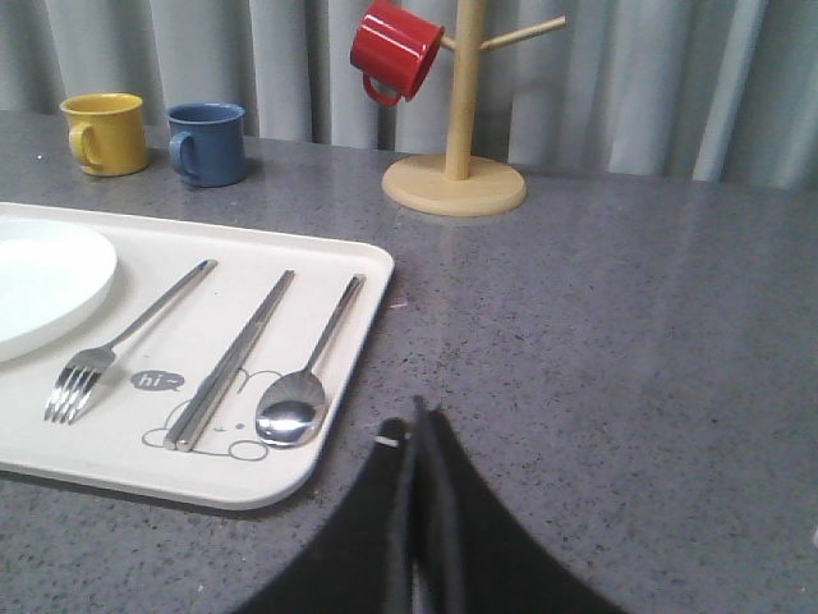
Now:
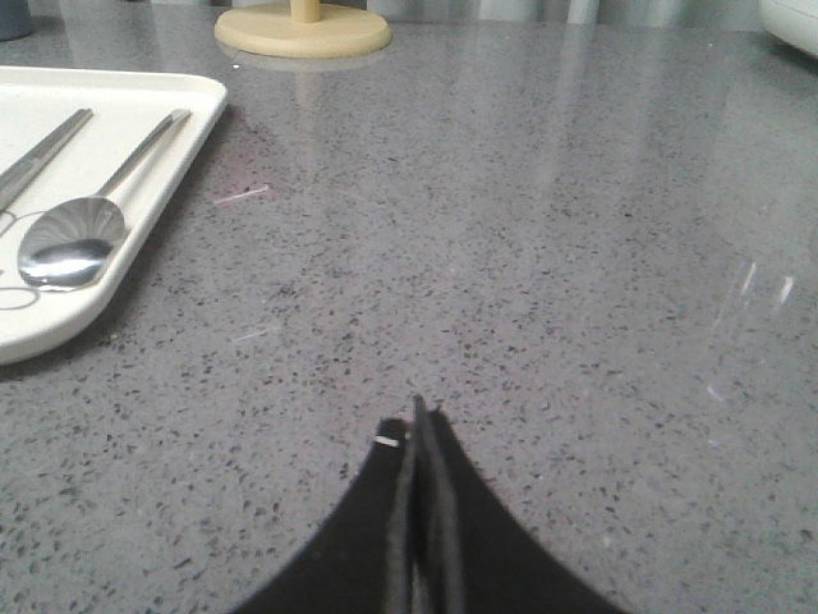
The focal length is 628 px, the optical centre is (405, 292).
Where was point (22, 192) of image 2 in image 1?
[250, 352]
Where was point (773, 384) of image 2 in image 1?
[805, 609]
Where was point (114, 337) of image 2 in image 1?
[316, 492]
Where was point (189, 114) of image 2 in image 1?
[365, 280]
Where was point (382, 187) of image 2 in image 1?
[509, 368]
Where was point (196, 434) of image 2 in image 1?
hidden
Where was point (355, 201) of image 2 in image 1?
[487, 380]
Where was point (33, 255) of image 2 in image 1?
[262, 412]
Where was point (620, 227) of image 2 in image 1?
[705, 432]
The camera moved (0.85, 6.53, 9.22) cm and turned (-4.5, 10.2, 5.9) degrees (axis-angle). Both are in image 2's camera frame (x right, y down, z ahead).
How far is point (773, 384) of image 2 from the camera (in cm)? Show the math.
Same point in image 1: (805, 609)
Lens distortion: small
Corrected for the turn = (805, 609) rotated by (4.5, -10.2, -5.9) degrees = (677, 492)
Parallax in y = 492 - 384 = 108 px
Pixels from centre = 492 - 292 = 200 px
Depth = (focal length × move down - pixels from centre × move ahead) / parallax = (628 × 6.53 - 200 × 9.22) / 108 = (4100.84 - 1844) / 108 = 2256.84 / 108 = 20.9 cm
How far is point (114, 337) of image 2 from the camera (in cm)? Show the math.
Same point in image 1: (316, 492)
Lens distortion: small
Corrected for the turn = (316, 492) rotated by (4.5, -10.2, -5.9) degrees = (221, 459)
Parallax in y = 459 - 337 = 122 px
Pixels from centre = 459 - 292 = 167 px
Depth = (focal length × move down - pixels from centre × move ahead) / parallax = (628 × 6.53 - 167 × 9.22) / 122 = (4100.84 - 1539.74) / 122 = 2561.1 / 122 = 21.0 cm
